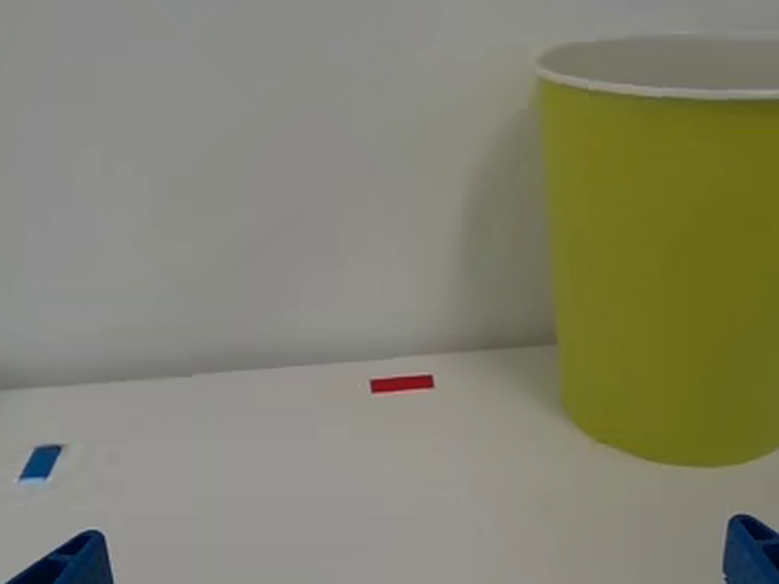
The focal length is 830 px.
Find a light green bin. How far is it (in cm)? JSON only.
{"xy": [715, 245], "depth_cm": 41.9}
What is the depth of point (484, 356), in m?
0.63
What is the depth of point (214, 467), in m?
0.52
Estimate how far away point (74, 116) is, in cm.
54.4
